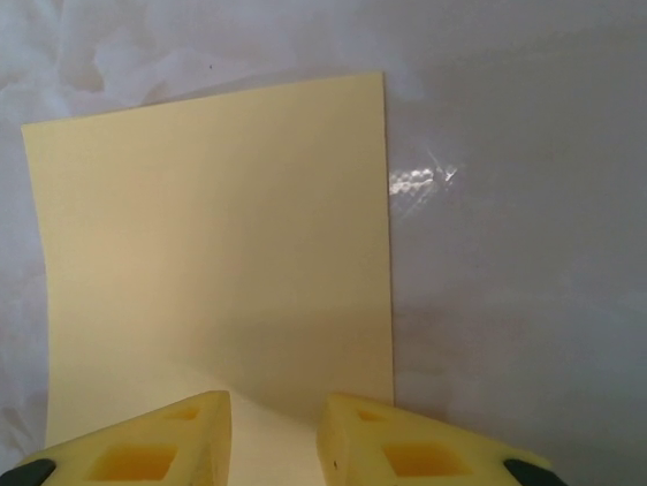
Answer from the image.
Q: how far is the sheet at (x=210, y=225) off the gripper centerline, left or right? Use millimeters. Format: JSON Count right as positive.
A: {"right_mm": -15}
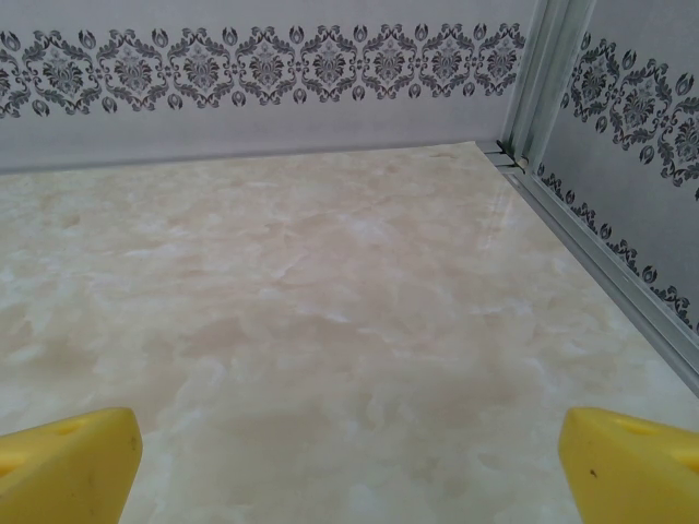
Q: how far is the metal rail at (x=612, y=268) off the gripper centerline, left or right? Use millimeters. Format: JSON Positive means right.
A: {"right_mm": 224}
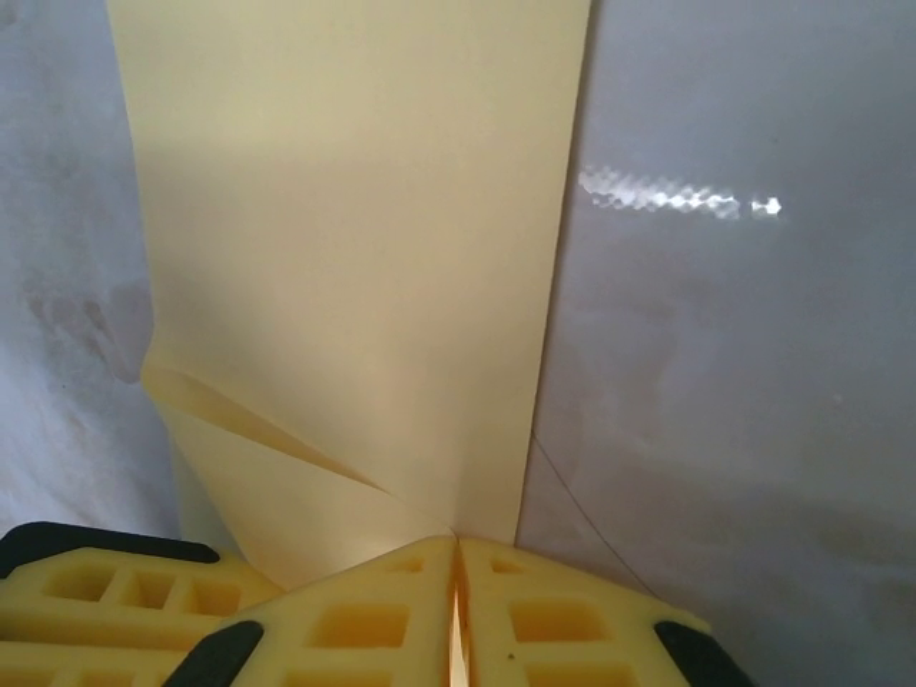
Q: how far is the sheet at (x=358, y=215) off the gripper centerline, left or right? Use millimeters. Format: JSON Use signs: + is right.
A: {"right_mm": -16}
